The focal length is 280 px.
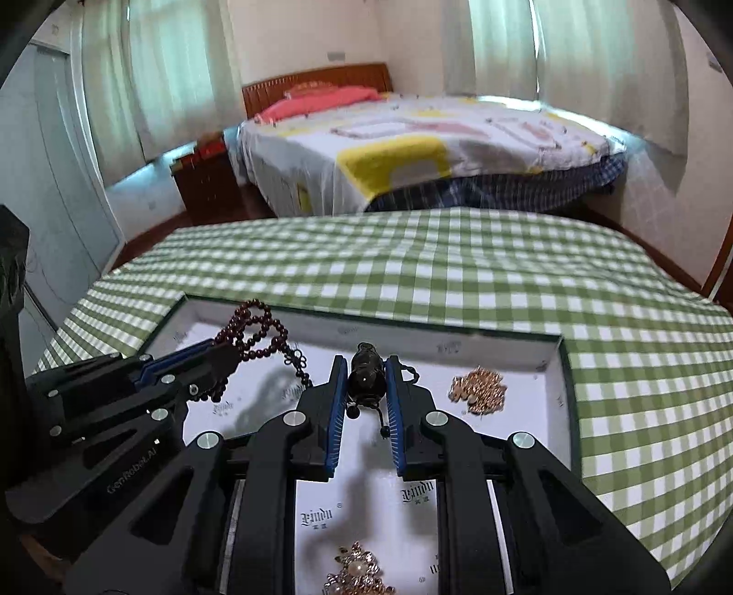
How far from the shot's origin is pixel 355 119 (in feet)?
2.513

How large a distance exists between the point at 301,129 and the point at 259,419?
0.889 metres

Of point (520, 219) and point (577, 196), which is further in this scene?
point (577, 196)

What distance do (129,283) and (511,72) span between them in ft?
6.213

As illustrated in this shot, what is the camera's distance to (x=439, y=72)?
1630 millimetres

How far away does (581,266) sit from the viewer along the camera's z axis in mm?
260

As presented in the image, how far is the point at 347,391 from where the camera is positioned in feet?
0.367

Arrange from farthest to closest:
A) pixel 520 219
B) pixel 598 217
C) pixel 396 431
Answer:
pixel 598 217 > pixel 520 219 > pixel 396 431

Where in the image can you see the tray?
(568, 389)

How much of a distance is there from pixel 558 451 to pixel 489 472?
10.1 cm

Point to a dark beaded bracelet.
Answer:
(367,385)

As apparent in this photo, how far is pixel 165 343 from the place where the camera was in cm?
22.1

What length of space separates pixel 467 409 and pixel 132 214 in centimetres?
274.7

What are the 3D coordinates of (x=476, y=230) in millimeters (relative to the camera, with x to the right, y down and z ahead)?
(145, -85, 348)

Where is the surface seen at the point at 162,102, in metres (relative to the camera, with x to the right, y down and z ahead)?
(-1.580, -1.489, 1.349)

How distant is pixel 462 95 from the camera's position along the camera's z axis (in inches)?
58.88

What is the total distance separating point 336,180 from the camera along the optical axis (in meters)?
0.435

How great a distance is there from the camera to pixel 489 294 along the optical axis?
0.230 m

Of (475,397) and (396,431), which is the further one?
(475,397)
